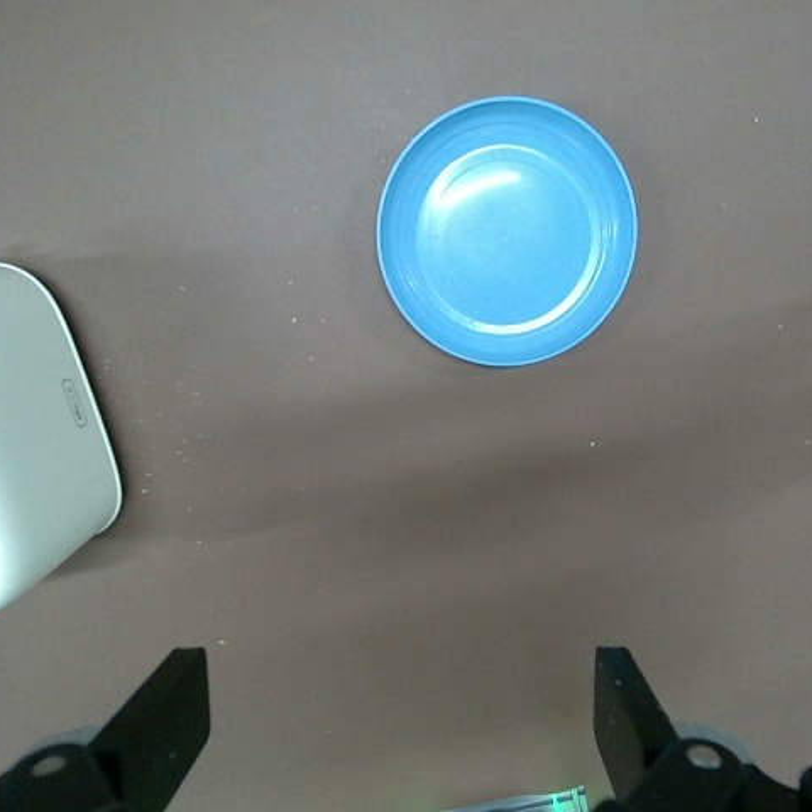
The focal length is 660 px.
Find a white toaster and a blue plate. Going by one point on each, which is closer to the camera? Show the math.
White toaster: pixel (9, 477), depth: about 40.6 cm
Blue plate: pixel (504, 224), depth: about 50.7 cm
Compare the depths: 40.6 < 50.7
Answer: white toaster
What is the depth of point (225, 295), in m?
0.52
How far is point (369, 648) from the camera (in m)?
0.60
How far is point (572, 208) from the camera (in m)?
0.51
